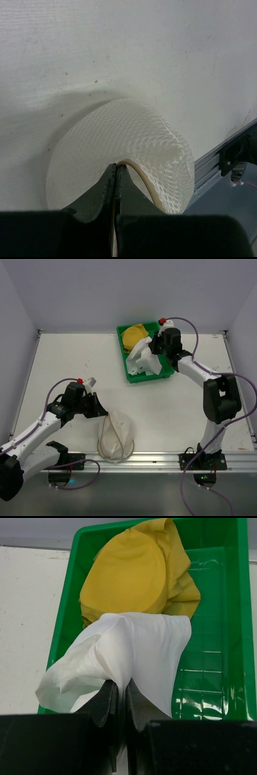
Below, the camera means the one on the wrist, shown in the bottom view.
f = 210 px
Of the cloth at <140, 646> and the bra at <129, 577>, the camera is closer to the cloth.
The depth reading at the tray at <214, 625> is 299 mm.
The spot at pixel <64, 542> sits 426 mm from the camera.
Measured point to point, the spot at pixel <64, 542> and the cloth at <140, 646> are 377 mm apart.
